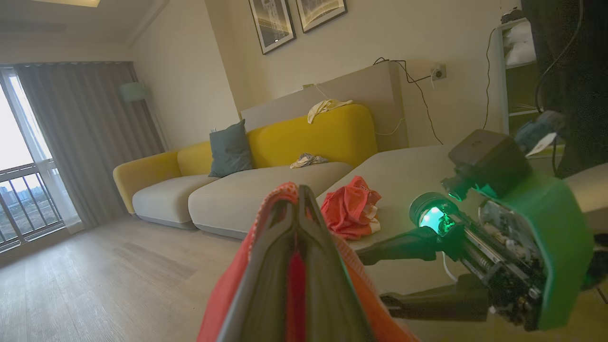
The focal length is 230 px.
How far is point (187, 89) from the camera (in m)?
2.71
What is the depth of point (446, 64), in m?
1.49
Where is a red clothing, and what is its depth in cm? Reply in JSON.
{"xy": [345, 213], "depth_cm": 55.2}
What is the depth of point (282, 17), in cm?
209.5
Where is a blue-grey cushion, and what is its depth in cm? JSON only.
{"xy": [231, 151], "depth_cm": 191.4}
